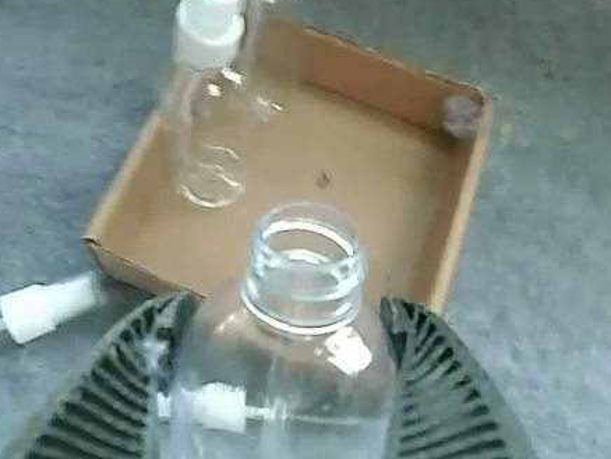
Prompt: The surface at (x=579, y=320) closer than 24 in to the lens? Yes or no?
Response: Yes

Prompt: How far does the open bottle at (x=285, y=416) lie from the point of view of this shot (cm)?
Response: It's roughly 10.7 cm from the lens.

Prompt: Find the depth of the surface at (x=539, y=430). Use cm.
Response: It's about 29.4 cm away.

